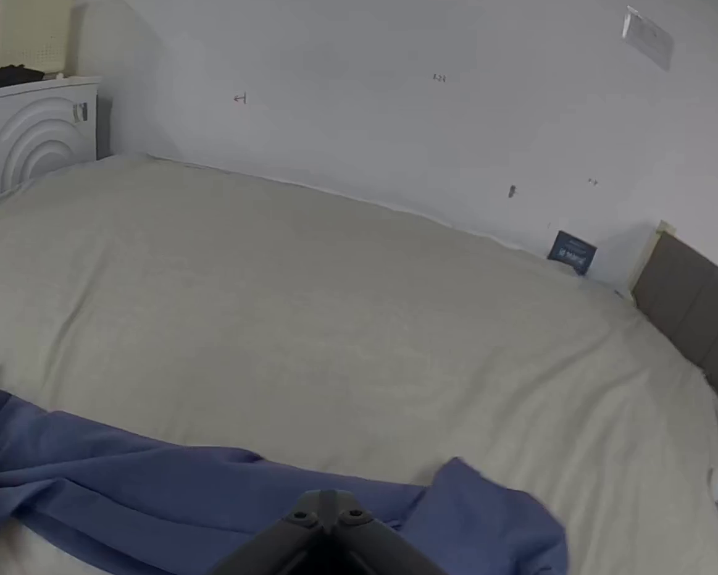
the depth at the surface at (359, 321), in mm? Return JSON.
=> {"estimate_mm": 484}
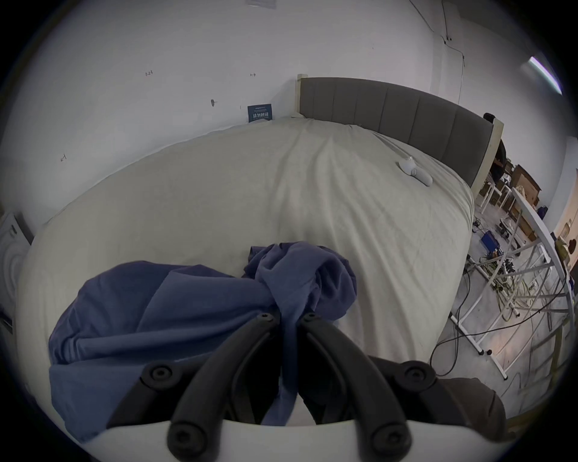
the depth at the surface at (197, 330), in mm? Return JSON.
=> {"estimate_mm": 116}
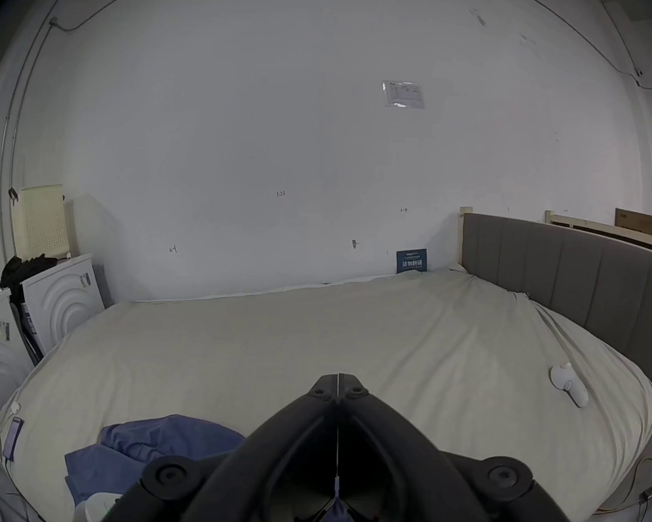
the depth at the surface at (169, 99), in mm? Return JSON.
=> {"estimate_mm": 972}
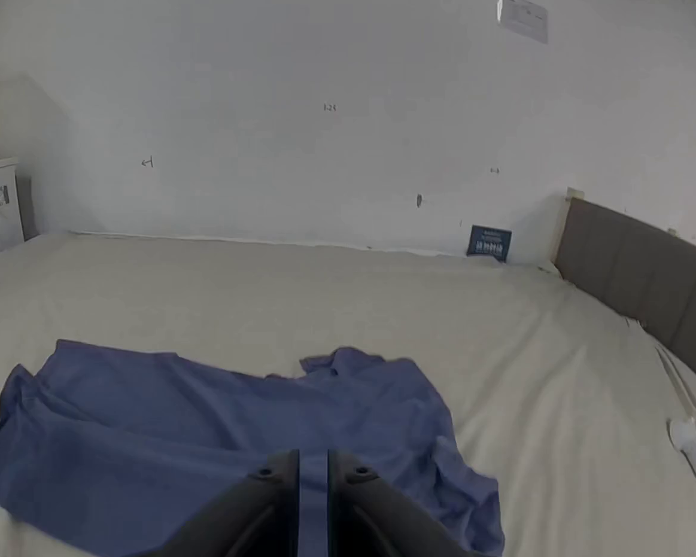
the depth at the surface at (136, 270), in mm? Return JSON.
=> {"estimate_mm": 743}
